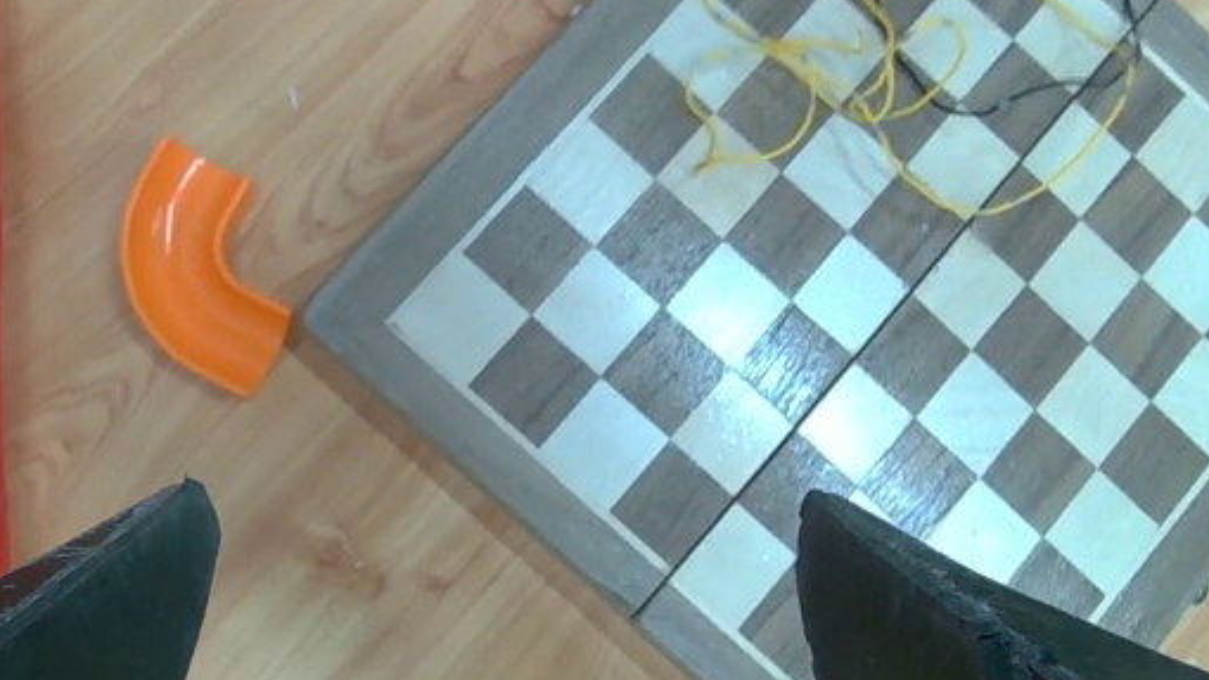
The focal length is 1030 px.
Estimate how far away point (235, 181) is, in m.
0.340
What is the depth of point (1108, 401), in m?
0.346
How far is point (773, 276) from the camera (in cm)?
33.7
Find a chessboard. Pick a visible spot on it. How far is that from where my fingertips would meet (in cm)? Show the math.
Where the fingertips would meet: pixel (499, 511), depth: about 14.9 cm
Chessboard: pixel (681, 340), depth: about 33.3 cm
Ahead = object depth - fingertip depth = 33.3 - 14.9 = 18.4 cm
Right of the fingertips: about 5.7 cm
Down from the fingertips: about -3.4 cm
Straight-line distance = sqrt(ahead^2 + right^2 + down^2) = sqrt(18.4^2 + 5.7^2 + (-3.4)^2) = 19.6 cm
